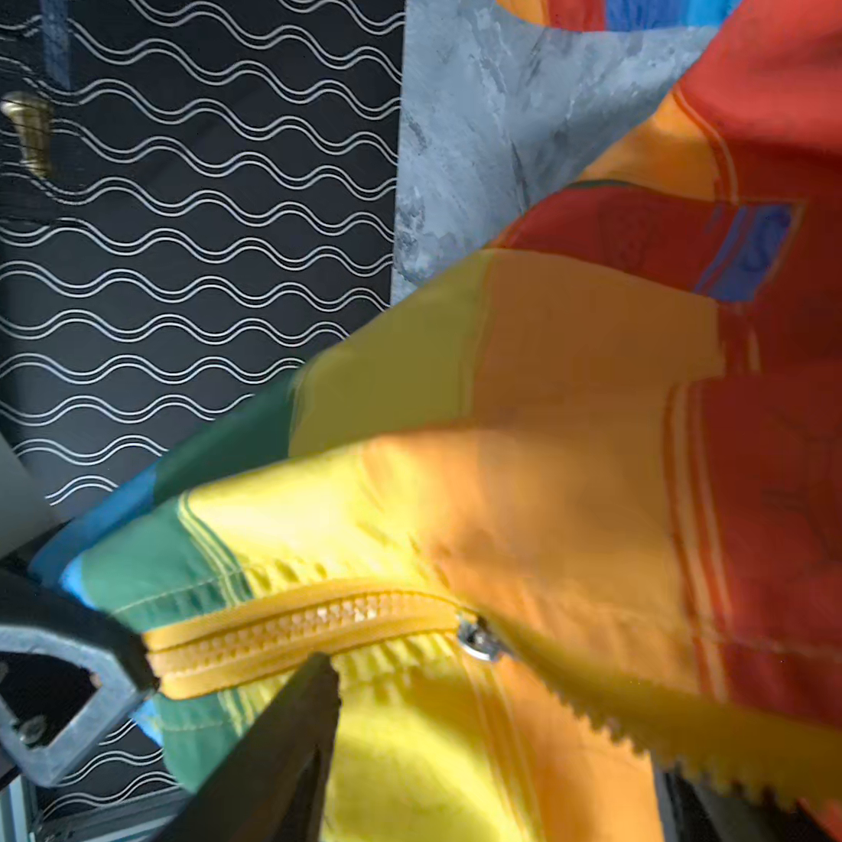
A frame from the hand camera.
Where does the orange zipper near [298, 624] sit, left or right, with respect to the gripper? left
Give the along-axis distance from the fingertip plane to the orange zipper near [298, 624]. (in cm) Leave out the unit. 2.6
